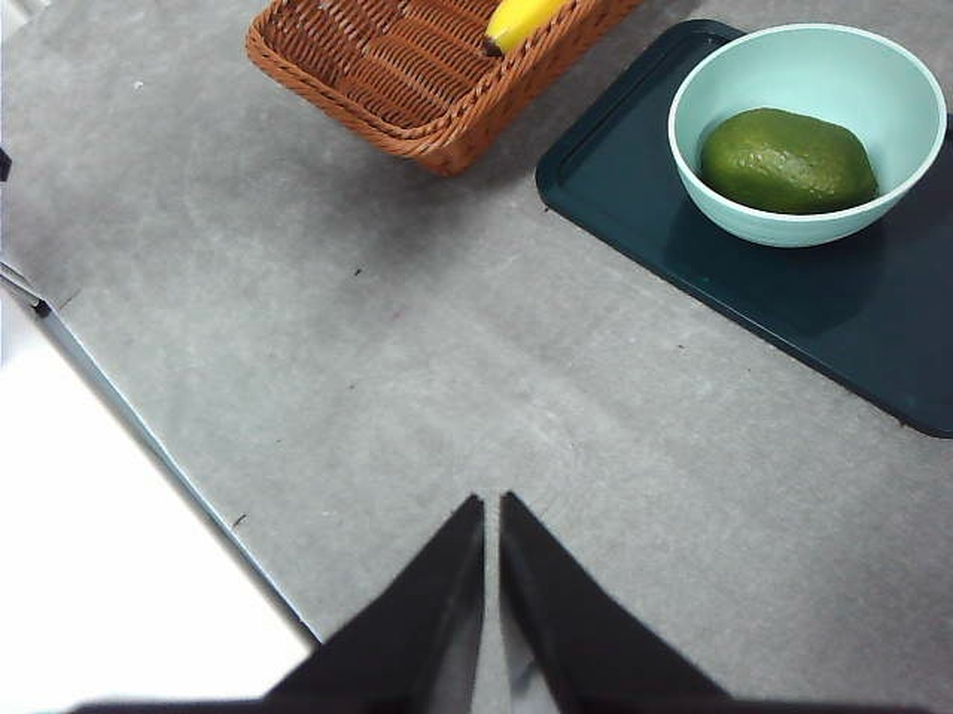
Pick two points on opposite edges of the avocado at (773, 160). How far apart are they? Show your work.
Physical size ≈ 8.1 cm
Edge pixels: (703, 144), (875, 183)
Apparent size = √((875 − 703)² + (183 − 144)²) = 176 px
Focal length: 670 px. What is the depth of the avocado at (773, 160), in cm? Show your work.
Depth = focal length × physical size ÷ apparent size = 670 × 8.1 ÷ 176 = 30.8 cm
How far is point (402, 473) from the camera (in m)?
0.352
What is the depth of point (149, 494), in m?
0.383
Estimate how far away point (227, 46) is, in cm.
54.9
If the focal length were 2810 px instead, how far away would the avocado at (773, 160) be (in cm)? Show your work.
Depth = focal length × physical size ÷ apparent size = 2810 × 8.1 ÷ 176 = 129.3 cm
